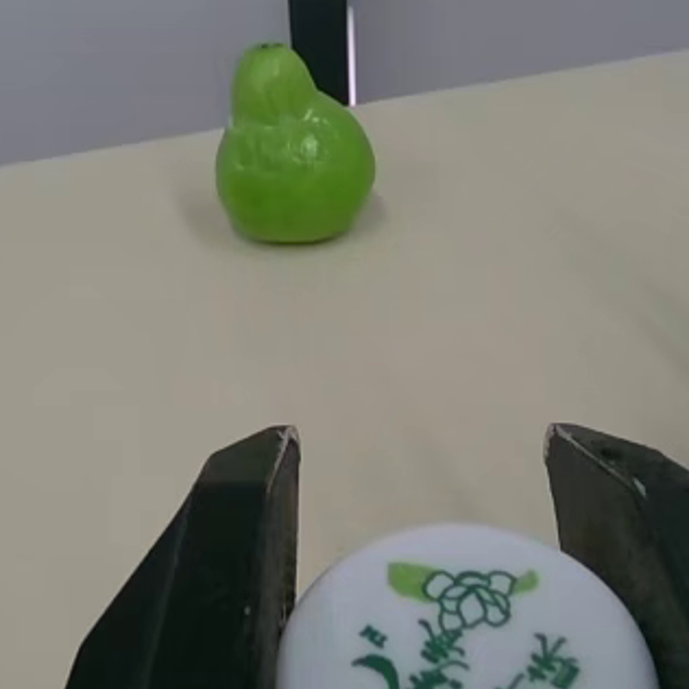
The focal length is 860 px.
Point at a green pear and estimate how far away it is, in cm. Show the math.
Pixel: (295, 151)
Edge pixels: (295, 53), (295, 243)
Size in the image = 243 − 53 = 190 px
Actual size ≈ 8.4 cm
Distance = focal length × actual size / size in the image = 860 × 8.4 / 190 = 38.0 cm
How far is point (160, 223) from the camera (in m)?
0.433
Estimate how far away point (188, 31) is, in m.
0.621
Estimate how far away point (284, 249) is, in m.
0.407
